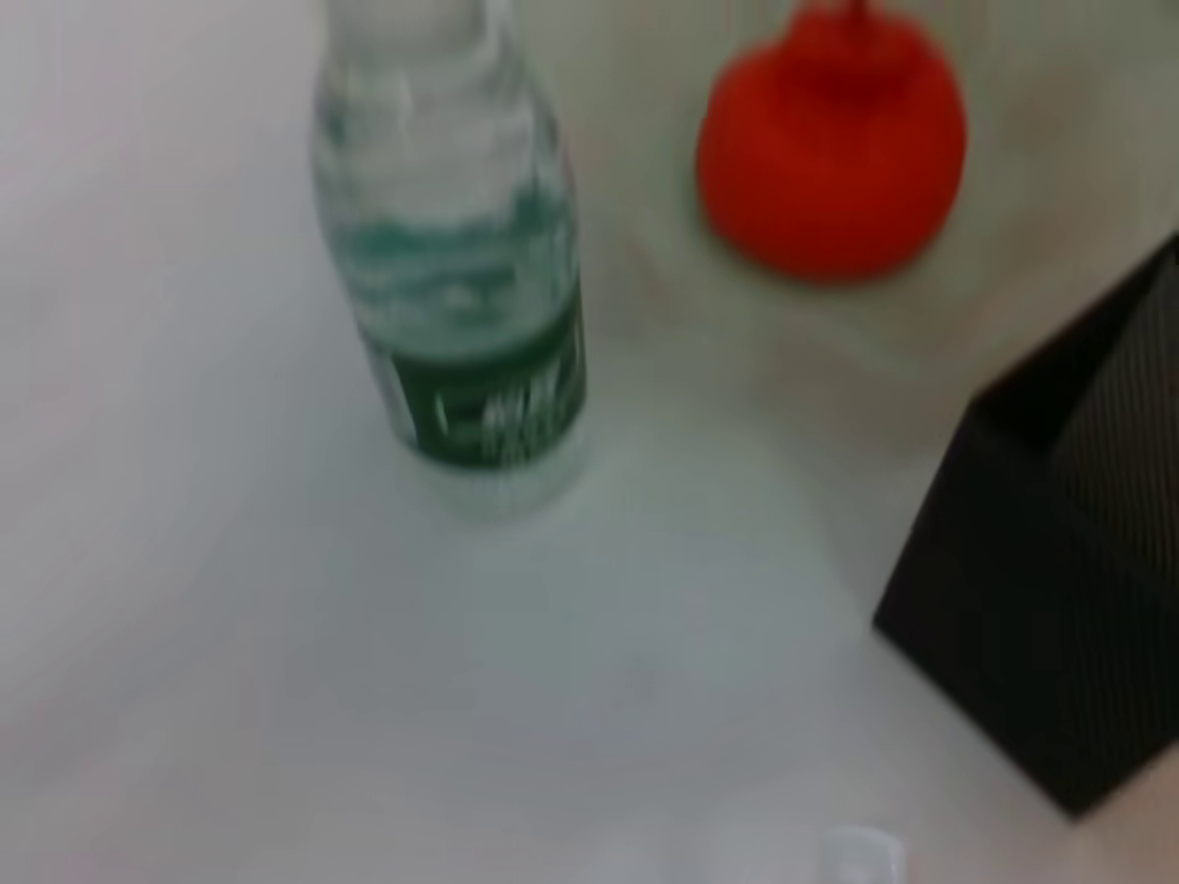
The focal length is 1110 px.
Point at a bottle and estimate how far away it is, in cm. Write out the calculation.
Pixel: (461, 315)
Endpoints: (332, 260), (576, 245)
Apparent span = √((576 - 332)² + (260 - 245)²) = 244 px
Real span ≈ 5.7 cm
Depth = focal length × real span / apparent span = 1110 × 5.7 / 244 = 25.9 cm
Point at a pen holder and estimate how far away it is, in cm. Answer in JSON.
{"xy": [1069, 610], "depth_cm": 23.3}
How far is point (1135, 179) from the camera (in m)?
0.395
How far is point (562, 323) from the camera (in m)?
0.278
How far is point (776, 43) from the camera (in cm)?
34.3
